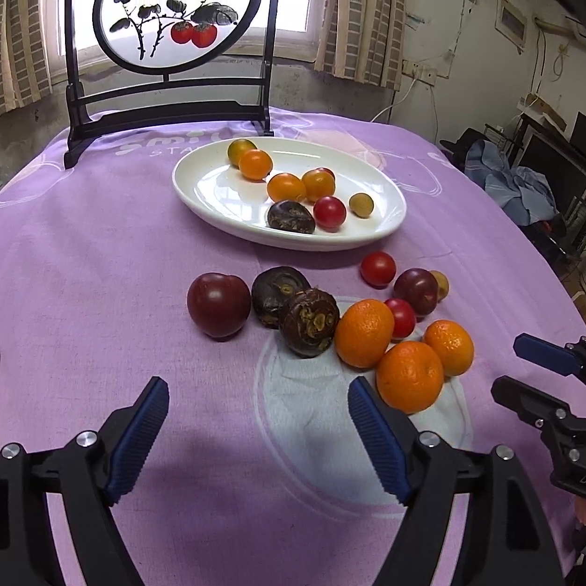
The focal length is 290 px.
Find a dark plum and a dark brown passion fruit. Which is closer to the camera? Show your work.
Dark plum: at (220, 305), depth ≈ 17.0 cm
Dark brown passion fruit: at (290, 217), depth ≈ 23.1 cm
Comparison: 17.0 < 23.1
Closer to the camera: dark plum
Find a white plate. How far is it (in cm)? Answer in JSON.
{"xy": [211, 197], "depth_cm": 28.8}
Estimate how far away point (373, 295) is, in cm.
22.4
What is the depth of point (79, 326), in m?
0.184
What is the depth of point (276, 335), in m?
0.195
